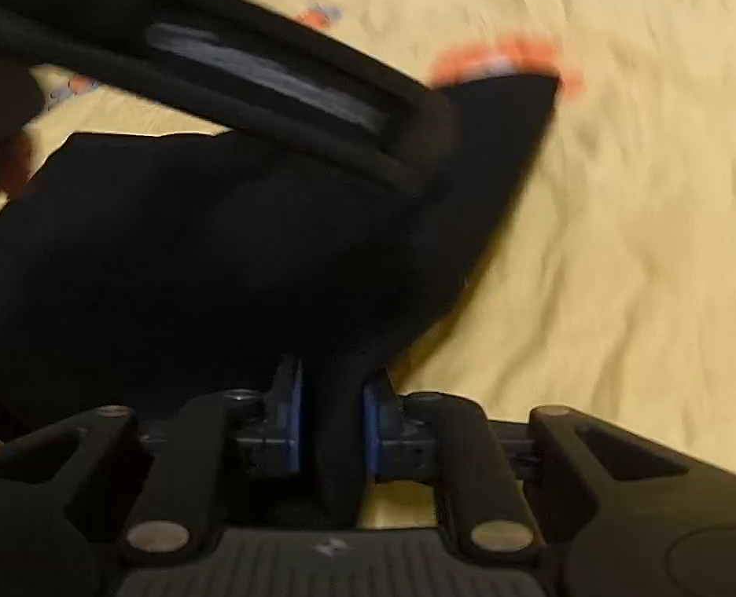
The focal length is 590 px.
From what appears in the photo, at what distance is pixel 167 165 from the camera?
267 millimetres

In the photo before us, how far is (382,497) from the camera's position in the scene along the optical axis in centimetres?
14.0

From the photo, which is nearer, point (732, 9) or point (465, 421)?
point (465, 421)

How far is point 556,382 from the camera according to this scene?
0.539 feet

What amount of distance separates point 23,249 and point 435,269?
0.202 meters

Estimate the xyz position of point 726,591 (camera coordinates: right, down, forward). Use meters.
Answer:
(0.036, 0.031, 0.046)

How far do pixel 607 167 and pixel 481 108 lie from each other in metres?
0.058

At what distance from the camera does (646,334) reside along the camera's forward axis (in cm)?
16.3

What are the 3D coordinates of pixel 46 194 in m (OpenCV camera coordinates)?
(-0.177, -0.054, 0.285)

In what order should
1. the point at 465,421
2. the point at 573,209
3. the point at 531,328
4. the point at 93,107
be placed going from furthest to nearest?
the point at 93,107, the point at 573,209, the point at 531,328, the point at 465,421

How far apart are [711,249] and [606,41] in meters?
0.157

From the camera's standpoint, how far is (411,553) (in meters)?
0.059

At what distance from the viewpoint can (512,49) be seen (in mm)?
296

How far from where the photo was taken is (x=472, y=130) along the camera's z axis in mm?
225

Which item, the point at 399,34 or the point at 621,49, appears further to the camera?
the point at 399,34

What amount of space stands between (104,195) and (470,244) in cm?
18.0

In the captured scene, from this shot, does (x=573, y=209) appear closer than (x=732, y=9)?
Yes

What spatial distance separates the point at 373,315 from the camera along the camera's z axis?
0.166m

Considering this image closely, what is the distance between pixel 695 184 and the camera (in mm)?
194

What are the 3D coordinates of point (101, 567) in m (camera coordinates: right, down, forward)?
(-0.027, 0.029, 0.053)

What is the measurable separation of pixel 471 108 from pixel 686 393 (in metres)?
0.145

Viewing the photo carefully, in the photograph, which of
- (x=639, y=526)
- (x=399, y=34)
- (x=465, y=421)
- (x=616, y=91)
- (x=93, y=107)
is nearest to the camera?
(x=639, y=526)
